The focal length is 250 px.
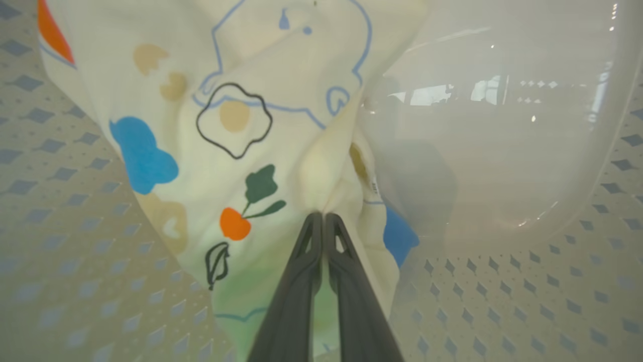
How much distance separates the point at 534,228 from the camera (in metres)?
0.153

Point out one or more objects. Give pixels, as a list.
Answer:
- perforated basket wall (502, 281)
- clothes (226, 126)
